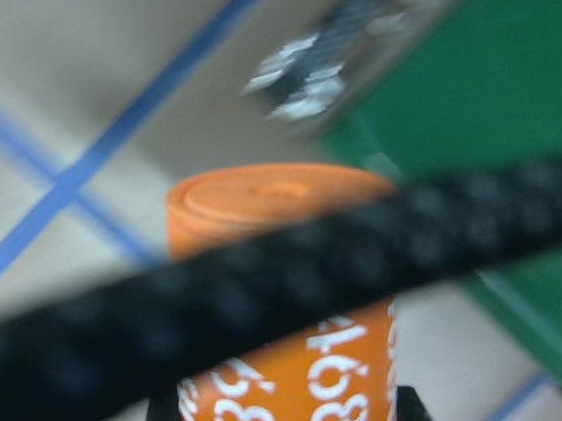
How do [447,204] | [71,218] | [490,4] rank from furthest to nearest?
[71,218] → [490,4] → [447,204]

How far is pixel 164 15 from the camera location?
26.2 cm

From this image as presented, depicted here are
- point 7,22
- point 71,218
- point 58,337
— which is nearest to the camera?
point 58,337

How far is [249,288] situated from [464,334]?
0.732ft

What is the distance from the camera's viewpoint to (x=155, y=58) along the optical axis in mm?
266

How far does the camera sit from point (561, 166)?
0.19 metres

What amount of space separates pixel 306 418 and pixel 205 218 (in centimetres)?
4.5

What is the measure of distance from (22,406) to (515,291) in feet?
0.60

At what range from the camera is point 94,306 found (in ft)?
0.39

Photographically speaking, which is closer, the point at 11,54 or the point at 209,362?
the point at 209,362

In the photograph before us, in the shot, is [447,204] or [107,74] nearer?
[447,204]

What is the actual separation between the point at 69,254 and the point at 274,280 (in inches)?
7.23

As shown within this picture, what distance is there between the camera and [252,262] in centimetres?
12.5

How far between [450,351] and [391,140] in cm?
14.5

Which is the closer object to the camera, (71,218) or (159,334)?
(159,334)

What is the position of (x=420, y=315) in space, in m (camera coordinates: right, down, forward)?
(0.066, 0.050, 0.313)

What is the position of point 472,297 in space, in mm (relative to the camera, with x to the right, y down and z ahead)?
(70, 31, 242)

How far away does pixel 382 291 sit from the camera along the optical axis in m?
0.13

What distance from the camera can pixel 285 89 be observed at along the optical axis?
210 mm

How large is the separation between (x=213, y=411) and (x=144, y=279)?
0.03 metres

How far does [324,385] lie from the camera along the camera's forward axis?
12.1 cm

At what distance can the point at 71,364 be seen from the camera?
0.369 feet

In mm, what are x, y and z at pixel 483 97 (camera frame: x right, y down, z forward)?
(67, -38, 218)
